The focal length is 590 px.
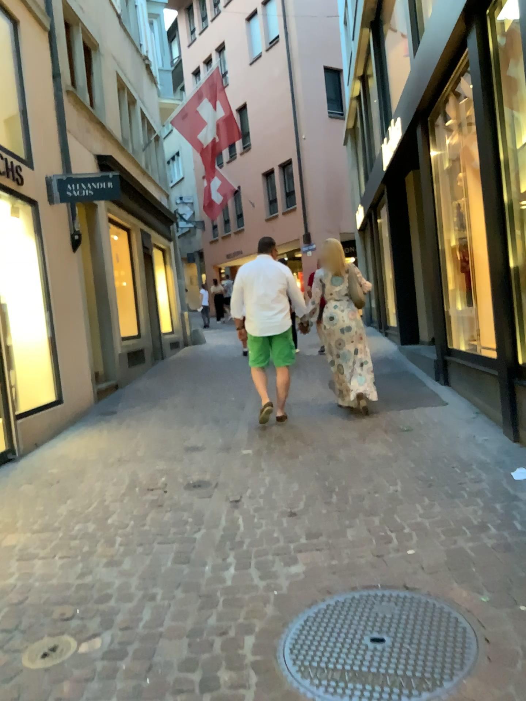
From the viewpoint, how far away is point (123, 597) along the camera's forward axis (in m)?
2.64

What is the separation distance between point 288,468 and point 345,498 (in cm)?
80

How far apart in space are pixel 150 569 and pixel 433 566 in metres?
1.33

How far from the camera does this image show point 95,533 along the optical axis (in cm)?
335

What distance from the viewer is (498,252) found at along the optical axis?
405 centimetres

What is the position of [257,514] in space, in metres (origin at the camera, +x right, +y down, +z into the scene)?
(-0.02, 1.01, 3.43)

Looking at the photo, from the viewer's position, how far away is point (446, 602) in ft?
7.54

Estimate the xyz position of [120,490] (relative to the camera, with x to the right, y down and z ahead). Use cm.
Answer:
(-98, 102, 406)

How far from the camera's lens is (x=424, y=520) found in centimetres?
305

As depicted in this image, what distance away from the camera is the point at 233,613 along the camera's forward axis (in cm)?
242

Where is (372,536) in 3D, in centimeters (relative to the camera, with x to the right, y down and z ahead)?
(55, 97, 294)

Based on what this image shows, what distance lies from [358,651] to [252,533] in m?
1.17

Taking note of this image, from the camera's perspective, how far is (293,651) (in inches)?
82.8

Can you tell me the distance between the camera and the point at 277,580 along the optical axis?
2641 mm

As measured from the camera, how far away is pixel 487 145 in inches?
162

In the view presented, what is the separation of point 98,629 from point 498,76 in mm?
4185
